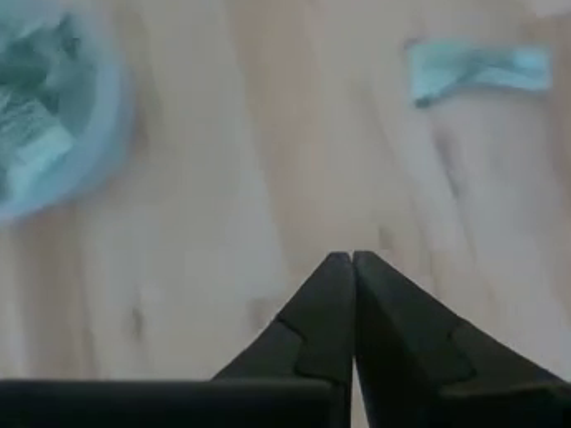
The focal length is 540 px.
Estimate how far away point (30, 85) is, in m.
0.21
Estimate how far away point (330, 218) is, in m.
0.24
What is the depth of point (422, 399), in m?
0.06
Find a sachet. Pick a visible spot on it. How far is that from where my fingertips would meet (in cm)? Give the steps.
Where the fingertips would meet: at (352, 271), depth ≈ 10.9 cm
Sachet: at (479, 70), depth ≈ 23.0 cm
Ahead = object depth - fingertip depth = 23.0 - 10.9 = 12.1 cm
Right of the fingertips ≈ 6.6 cm
Down from the fingertips ≈ -6.6 cm
Total distance = √(ahead² + right² + down²) = √(12.1² + 6.6² + (-6.6)²) = 15.3 cm
